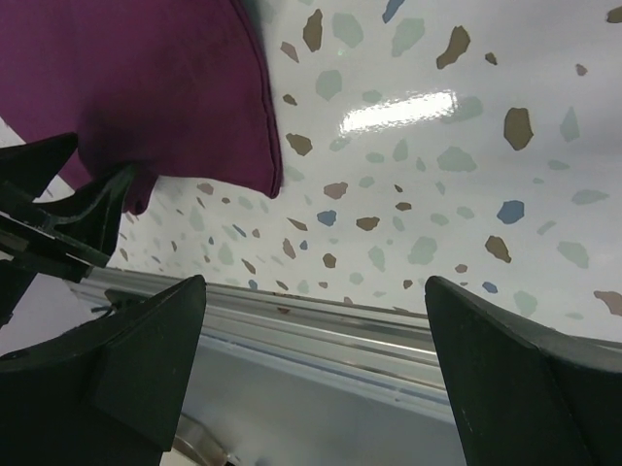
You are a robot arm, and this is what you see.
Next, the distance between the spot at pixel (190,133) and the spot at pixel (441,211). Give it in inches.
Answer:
8 in or so.
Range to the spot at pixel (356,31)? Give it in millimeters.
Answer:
The spot at pixel (356,31) sits about 189 mm away.
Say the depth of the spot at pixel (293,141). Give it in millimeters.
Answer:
I'd say 252 mm.
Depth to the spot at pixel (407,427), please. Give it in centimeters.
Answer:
39 cm.
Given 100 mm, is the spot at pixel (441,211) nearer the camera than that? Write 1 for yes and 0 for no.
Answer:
0
